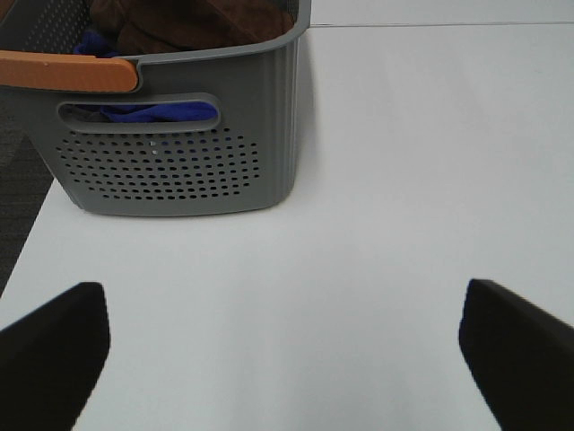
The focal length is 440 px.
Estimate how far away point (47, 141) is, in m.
0.365
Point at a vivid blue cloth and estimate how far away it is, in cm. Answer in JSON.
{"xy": [162, 111], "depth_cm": 36.6}
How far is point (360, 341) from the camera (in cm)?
36.2
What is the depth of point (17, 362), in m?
0.082
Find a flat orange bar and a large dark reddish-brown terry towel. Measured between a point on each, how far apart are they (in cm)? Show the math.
Flat orange bar: at (67, 73), depth ≈ 29.6 cm
Large dark reddish-brown terry towel: at (198, 21), depth ≈ 47.4 cm
Gap in the image plane ≈ 11.6 cm
Depth gap = 47.4 − 29.6 = 17.8 cm
Distance = √(gap in the image plane² + depth gap²) = √(11.6² + 17.8²) = 21.2 cm
